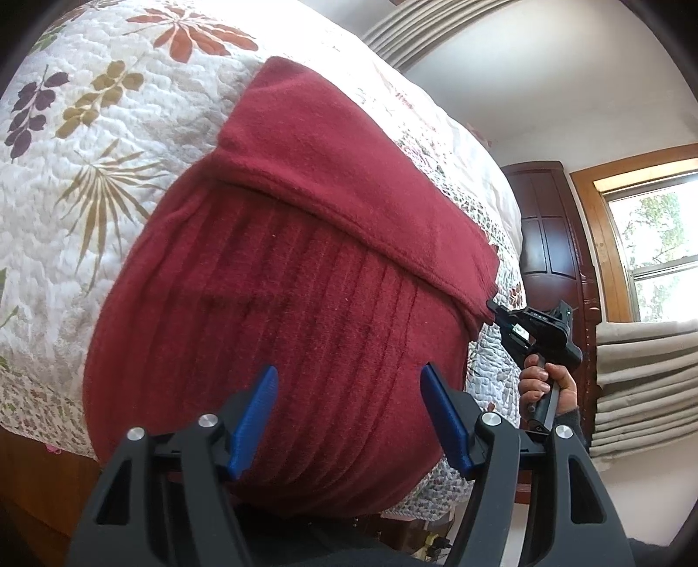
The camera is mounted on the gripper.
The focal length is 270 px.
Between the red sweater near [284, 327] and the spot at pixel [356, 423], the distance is 10 cm.
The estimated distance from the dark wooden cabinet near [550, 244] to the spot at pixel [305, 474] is 136 cm.
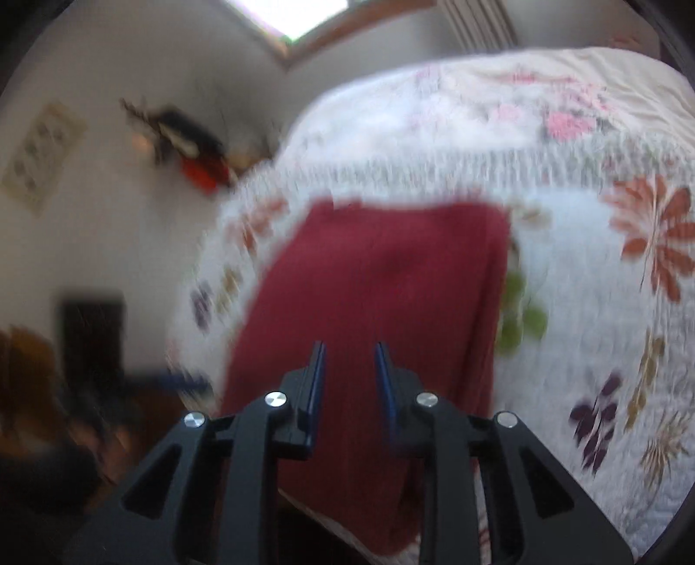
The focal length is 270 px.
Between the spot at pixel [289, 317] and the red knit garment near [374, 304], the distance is 8 cm.
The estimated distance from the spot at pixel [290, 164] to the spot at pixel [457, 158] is 85 cm.
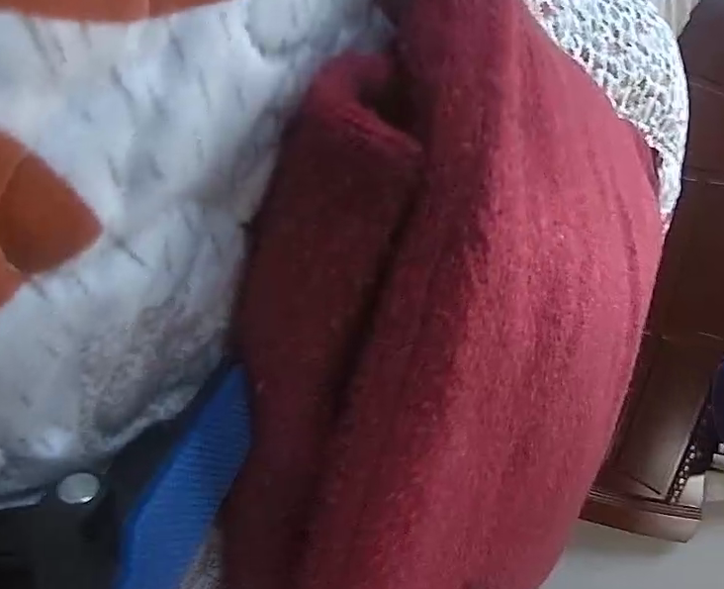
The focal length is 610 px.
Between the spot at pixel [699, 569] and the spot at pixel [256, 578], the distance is 147 cm.
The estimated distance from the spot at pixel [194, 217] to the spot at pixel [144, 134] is 2 cm.
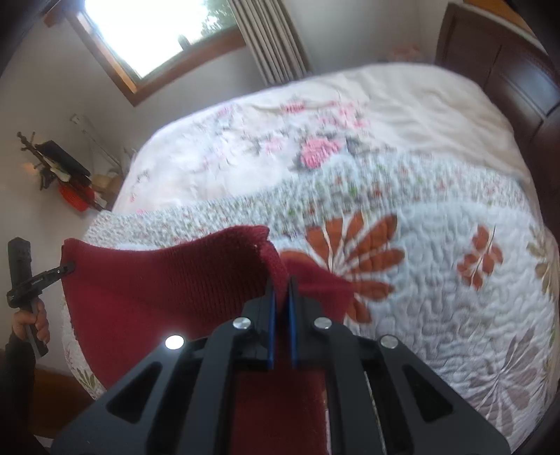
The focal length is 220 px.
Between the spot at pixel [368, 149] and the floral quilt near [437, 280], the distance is 41 cm.
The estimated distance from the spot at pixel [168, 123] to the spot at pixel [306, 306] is 227 cm.
